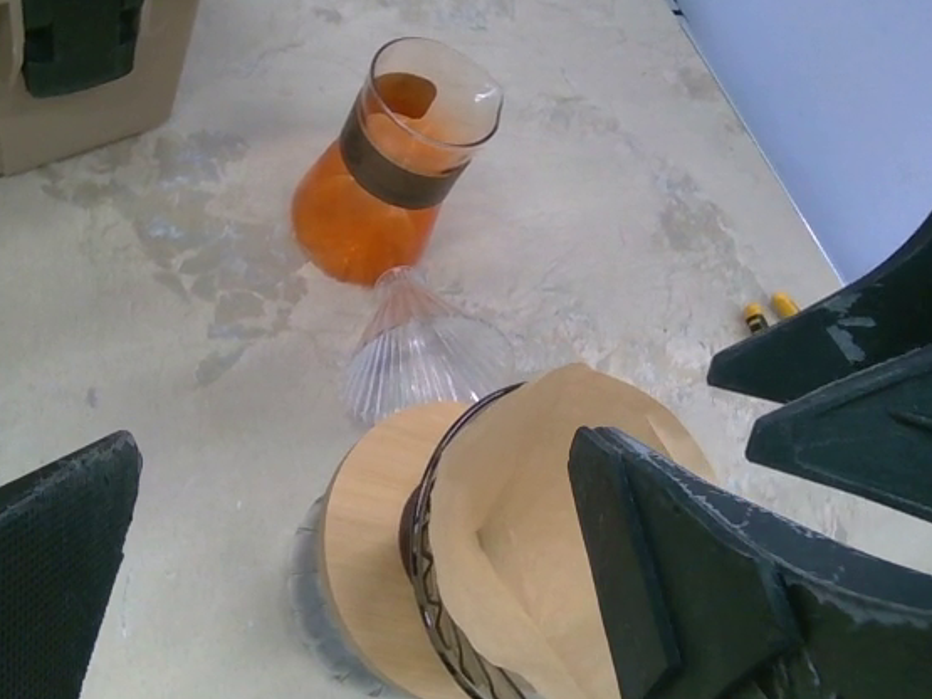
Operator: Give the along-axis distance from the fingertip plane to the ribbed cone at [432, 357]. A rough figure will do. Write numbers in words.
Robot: twenty centimetres
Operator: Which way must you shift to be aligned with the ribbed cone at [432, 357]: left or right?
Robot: right
